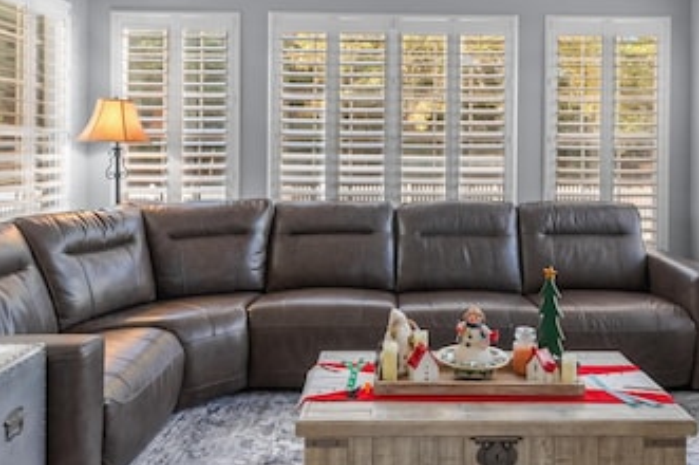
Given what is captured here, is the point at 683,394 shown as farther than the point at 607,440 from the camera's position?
Yes

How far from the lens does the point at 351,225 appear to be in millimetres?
4403

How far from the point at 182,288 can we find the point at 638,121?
330 cm

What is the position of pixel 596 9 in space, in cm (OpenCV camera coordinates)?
(177, -159, 459)

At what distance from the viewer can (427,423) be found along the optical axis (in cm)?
227

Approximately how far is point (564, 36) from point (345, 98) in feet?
5.36

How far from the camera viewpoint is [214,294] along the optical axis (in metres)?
4.21

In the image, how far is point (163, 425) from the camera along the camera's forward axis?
3397mm

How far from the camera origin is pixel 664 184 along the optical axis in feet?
15.4

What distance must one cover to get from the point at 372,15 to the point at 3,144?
2.46 m

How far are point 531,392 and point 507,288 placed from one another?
184 centimetres

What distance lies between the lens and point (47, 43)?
14.3ft

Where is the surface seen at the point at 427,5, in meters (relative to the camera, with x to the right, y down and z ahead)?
(0.56, -1.62, 4.65)

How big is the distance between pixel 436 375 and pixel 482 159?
253 centimetres

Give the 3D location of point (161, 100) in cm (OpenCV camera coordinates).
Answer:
(-132, -95, 485)

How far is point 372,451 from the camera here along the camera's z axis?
2323 millimetres

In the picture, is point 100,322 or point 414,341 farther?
point 100,322

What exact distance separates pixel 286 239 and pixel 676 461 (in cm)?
271

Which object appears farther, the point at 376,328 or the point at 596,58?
the point at 596,58

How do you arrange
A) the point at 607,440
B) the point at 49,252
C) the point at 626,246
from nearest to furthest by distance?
1. the point at 607,440
2. the point at 49,252
3. the point at 626,246

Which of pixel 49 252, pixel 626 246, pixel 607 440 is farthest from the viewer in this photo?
pixel 626 246

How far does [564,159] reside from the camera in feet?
15.5

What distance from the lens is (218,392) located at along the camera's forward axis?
3.74 metres
